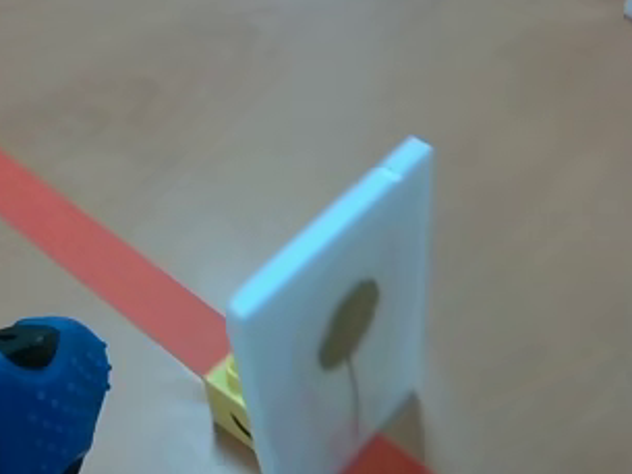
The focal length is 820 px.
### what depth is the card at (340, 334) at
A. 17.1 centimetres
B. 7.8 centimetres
A

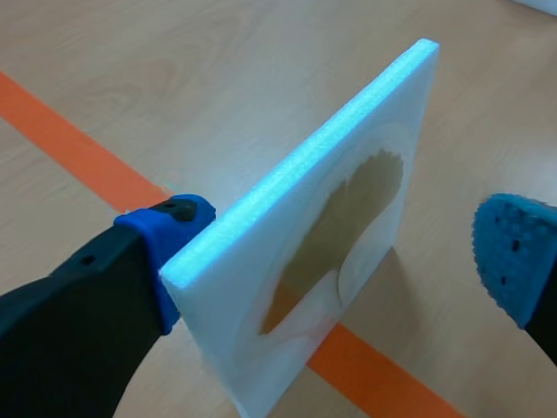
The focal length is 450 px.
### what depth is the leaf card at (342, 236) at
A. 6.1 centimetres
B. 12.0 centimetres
B

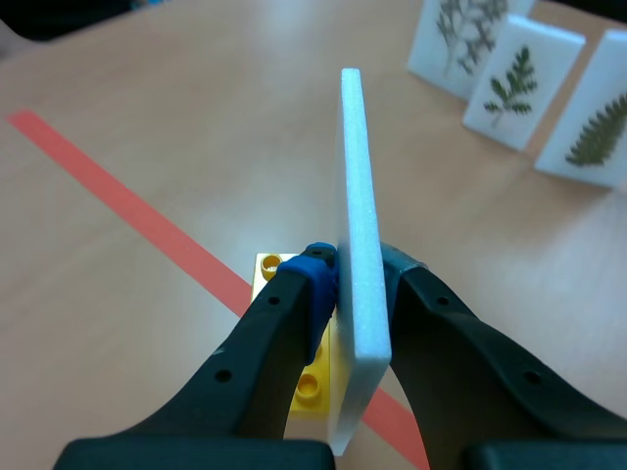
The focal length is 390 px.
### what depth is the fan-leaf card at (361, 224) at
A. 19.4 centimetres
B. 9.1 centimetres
B

